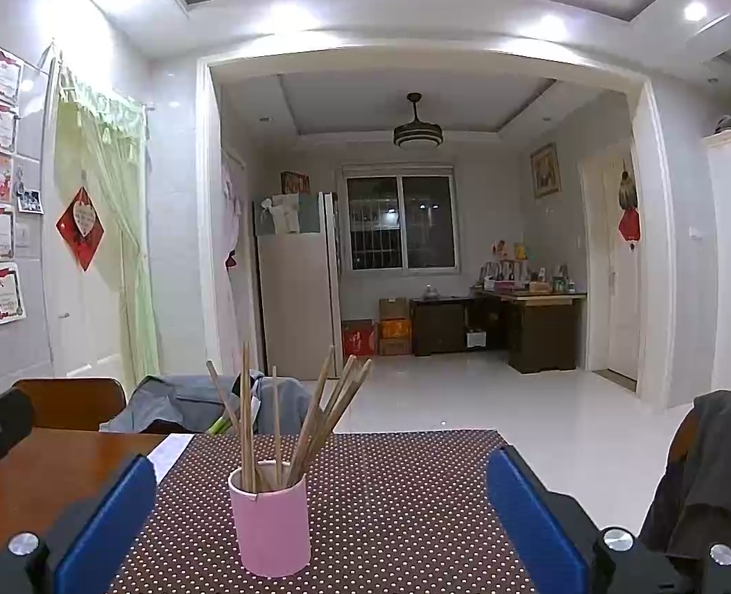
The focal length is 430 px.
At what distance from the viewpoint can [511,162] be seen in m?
4.940

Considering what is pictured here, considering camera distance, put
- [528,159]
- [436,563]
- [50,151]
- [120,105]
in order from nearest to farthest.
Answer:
[436,563]
[50,151]
[120,105]
[528,159]

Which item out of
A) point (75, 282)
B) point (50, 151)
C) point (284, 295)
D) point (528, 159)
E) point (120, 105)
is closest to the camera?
point (50, 151)

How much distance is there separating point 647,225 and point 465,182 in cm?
262.2

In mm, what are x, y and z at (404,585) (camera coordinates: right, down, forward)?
(47, 287, 360)

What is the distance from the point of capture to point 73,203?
1.647 metres

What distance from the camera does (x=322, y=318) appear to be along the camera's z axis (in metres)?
3.833

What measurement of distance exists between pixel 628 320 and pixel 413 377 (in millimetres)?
2033

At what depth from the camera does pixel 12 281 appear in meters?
1.103

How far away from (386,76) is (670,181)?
238.1 cm

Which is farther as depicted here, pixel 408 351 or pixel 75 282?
pixel 408 351

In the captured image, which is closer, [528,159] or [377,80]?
[377,80]

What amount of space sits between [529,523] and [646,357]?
3348 millimetres

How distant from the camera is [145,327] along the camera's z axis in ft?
7.239

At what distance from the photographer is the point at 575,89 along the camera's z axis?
10.162ft

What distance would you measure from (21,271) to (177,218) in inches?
47.02

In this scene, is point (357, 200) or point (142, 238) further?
point (357, 200)

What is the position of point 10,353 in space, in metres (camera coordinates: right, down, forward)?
(-1.179, 0.165, 1.064)

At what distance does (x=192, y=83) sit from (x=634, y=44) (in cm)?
290.2

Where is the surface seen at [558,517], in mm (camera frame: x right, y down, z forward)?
(46, 49, 83)

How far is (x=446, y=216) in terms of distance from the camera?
5.036 meters

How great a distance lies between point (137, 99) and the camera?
2085mm

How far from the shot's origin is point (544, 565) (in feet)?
0.262
